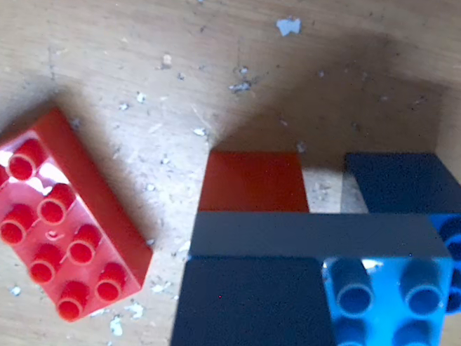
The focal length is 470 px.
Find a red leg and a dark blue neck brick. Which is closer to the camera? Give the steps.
Red leg: pixel (255, 182), depth ≈ 14.5 cm
Dark blue neck brick: pixel (251, 344), depth ≈ 8.1 cm
Compare the depths: 8.1 < 14.5
Closer to the camera: dark blue neck brick
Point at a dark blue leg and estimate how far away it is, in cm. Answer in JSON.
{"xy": [405, 186], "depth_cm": 14.4}
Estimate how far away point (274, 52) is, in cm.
15.3
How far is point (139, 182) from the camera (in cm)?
17.1
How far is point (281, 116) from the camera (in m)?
0.161
